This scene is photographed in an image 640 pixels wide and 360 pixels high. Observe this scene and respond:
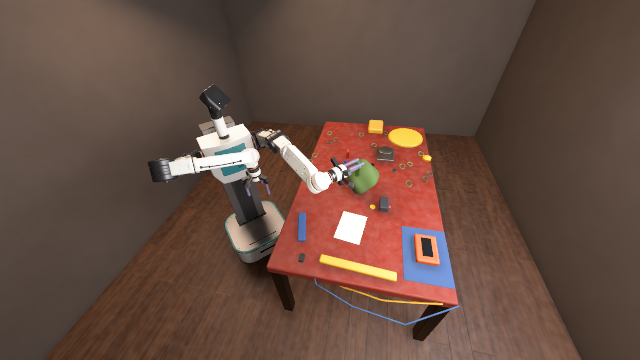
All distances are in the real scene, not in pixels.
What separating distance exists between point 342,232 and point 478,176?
2314mm

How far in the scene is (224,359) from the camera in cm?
162.5

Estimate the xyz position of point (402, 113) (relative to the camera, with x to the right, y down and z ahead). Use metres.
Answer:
(1.236, -0.996, 3.522)

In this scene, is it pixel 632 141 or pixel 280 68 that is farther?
pixel 280 68

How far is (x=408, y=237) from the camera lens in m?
1.410

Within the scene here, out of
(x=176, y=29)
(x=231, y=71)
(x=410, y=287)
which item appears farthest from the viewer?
(x=231, y=71)

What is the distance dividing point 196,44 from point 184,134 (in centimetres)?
105.7

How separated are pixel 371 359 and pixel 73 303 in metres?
2.278

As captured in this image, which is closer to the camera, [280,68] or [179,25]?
[179,25]

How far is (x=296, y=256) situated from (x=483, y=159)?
2.977m

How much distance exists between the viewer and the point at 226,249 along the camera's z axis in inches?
89.48

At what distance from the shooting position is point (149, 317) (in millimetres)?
1849

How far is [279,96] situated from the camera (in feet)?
12.383

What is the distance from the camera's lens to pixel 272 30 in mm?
3156

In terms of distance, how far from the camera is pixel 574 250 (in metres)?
1.674

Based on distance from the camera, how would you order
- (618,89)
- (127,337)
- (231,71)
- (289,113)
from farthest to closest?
1. (289,113)
2. (231,71)
3. (127,337)
4. (618,89)

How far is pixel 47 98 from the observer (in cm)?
154.1

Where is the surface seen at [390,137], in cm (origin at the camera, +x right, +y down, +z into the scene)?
(65.9, -39.7, 219.8)

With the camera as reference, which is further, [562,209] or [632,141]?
[562,209]

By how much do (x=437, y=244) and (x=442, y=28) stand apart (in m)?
2.660

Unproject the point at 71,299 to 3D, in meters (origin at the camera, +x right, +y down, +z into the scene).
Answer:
(-1.902, 0.915, 1.799)

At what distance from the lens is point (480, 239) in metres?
2.227

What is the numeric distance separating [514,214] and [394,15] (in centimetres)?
256.1
